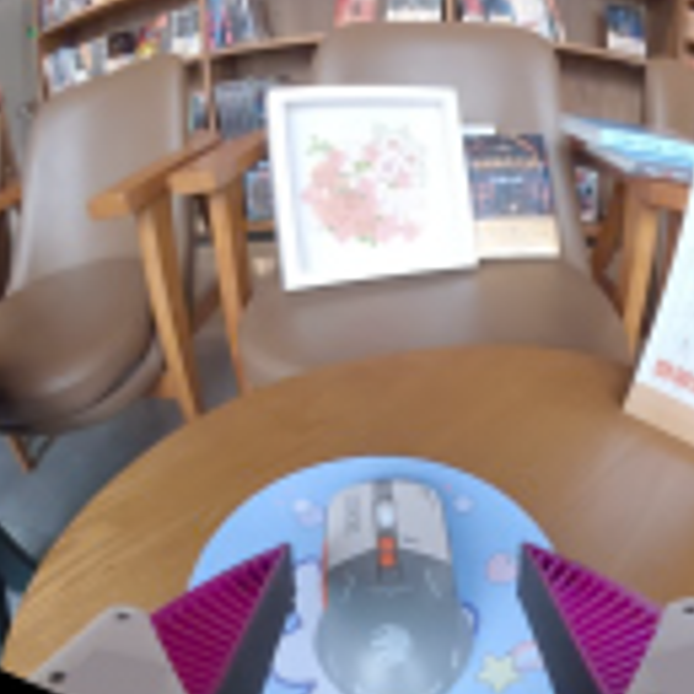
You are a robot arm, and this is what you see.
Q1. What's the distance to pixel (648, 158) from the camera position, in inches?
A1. 18.1 in

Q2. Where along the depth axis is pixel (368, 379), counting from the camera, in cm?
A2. 35.4 cm

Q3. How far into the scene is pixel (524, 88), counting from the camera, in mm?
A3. 697 mm

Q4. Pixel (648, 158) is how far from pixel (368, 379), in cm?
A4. 44.8 cm

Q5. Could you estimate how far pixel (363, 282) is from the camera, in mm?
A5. 668 mm

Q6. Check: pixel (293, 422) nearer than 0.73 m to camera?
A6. Yes

